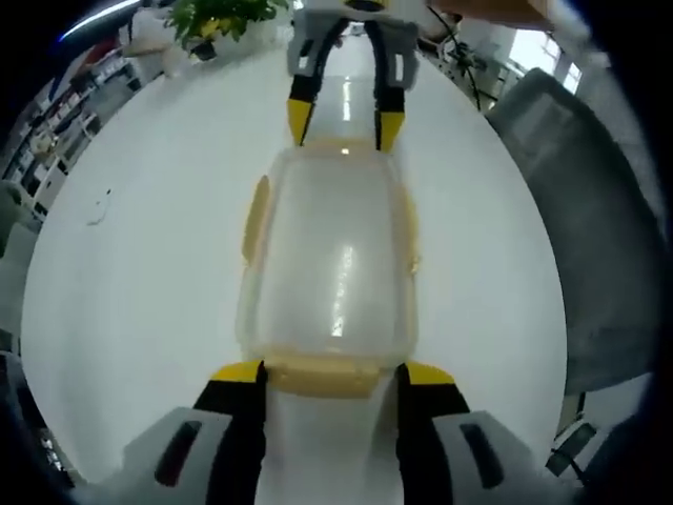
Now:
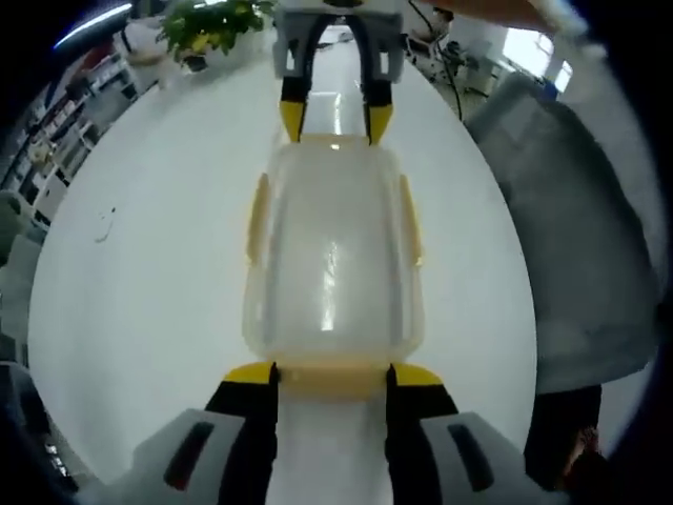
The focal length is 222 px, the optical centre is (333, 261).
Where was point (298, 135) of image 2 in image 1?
moved
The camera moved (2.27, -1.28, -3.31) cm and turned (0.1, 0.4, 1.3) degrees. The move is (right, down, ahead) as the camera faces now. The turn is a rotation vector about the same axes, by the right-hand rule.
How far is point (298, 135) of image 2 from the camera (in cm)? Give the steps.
In image 1: it moved, so can't triangulate
Depth by eye ≈ 17.0 cm
